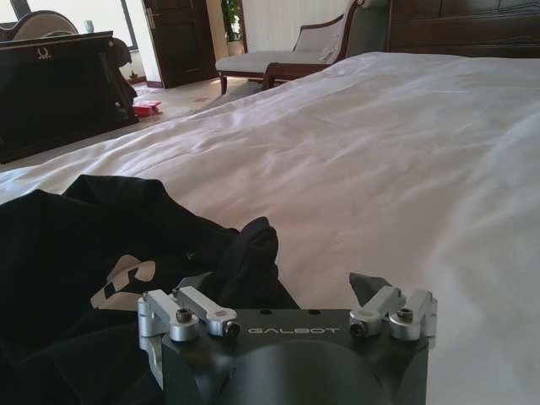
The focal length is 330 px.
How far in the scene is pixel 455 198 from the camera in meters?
0.366

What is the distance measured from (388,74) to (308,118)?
1.357 ft

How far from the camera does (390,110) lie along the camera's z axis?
0.656 m

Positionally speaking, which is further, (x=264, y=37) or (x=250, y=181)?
(x=264, y=37)

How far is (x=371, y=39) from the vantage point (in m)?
2.753

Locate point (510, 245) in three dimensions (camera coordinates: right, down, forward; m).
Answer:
(0.218, 0.036, 0.293)

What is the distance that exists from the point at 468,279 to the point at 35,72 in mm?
3232

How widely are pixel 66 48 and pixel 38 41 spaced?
0.610 feet

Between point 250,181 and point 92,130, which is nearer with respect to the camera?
point 250,181

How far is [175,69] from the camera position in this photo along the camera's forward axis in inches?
178.72

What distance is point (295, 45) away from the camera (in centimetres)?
359.6

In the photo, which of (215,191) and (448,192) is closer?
(448,192)

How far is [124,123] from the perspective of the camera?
314.0 centimetres

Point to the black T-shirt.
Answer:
[85,270]

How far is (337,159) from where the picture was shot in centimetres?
48.3

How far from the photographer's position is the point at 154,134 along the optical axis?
0.688 meters

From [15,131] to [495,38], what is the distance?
11.637 feet

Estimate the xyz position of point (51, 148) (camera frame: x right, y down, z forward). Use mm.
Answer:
(-1788, -466, 2725)
